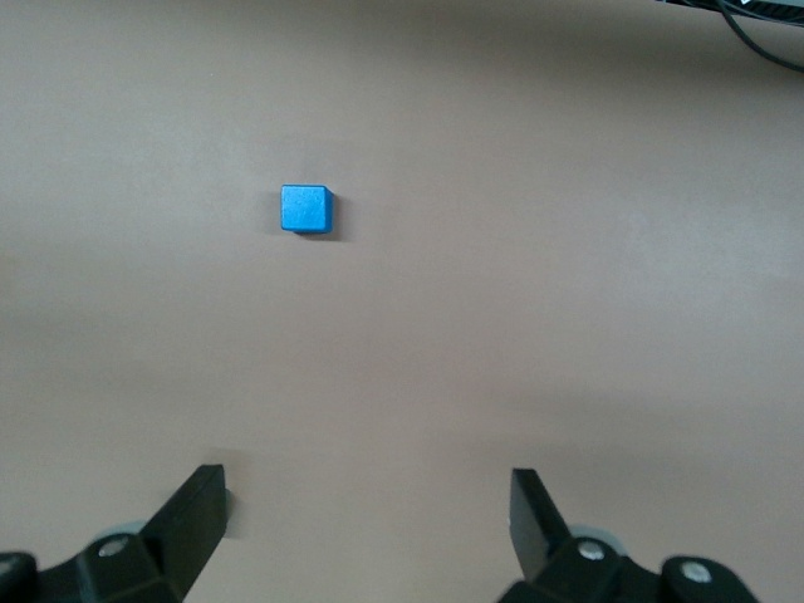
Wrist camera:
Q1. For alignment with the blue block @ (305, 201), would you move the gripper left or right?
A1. left

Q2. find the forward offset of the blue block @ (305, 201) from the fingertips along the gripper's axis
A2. 15.3 inches

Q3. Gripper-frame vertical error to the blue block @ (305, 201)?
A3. up 5.0 inches

